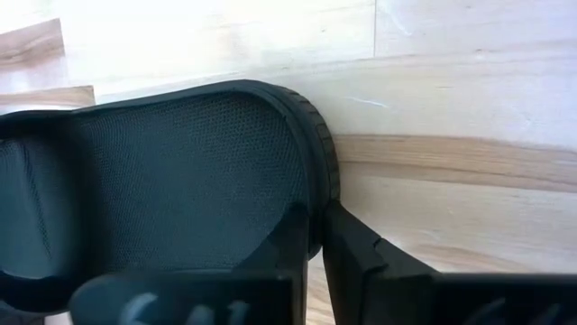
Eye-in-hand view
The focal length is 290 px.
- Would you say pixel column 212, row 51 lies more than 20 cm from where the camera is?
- No
